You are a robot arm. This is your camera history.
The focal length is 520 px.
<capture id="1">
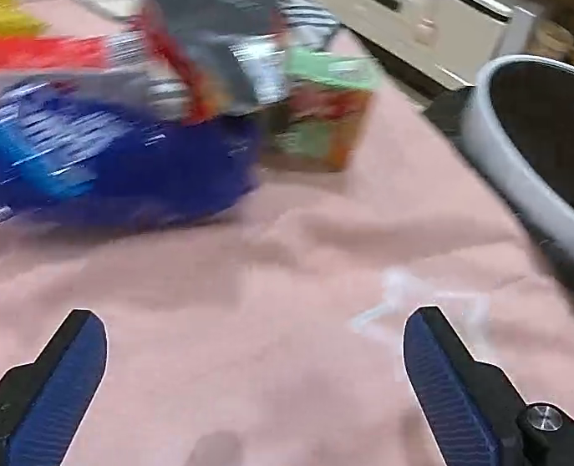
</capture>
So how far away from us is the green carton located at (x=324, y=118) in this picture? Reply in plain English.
I'd estimate 23.2 centimeters.
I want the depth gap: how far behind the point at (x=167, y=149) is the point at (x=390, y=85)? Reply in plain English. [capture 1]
The point at (x=390, y=85) sits 12.9 centimeters further back.
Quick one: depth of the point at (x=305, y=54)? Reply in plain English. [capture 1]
It's 23.3 centimeters away.
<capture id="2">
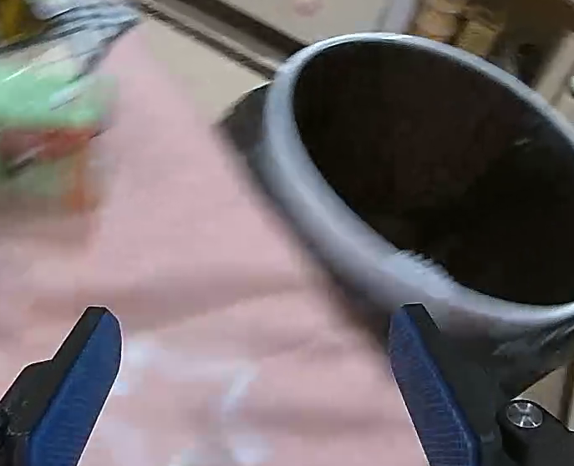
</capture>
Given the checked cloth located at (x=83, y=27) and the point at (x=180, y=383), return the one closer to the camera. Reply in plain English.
The point at (x=180, y=383), I think.
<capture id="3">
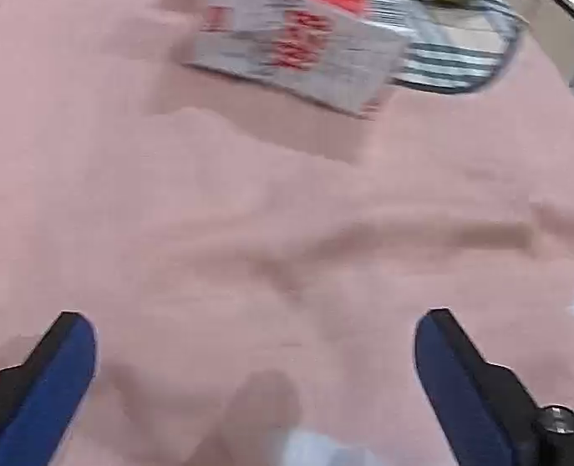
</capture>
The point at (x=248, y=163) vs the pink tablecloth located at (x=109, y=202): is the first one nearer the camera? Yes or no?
no
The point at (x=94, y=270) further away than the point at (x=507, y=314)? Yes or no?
no
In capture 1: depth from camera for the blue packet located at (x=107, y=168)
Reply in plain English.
Roughly 17.0 centimeters from the viewpoint.
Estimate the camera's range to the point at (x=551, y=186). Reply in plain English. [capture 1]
It's 39.7 centimeters away.
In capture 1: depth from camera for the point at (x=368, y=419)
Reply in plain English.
It's about 17.1 centimeters away.
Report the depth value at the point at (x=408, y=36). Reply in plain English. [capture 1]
Close to 113.1 centimeters.
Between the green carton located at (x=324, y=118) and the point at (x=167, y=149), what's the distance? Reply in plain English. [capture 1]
It's about 8.5 centimeters.
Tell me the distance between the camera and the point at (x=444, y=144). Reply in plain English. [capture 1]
I'd say 27.5 centimeters.
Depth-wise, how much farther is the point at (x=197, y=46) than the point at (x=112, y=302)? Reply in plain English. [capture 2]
Just about 96.0 centimeters.
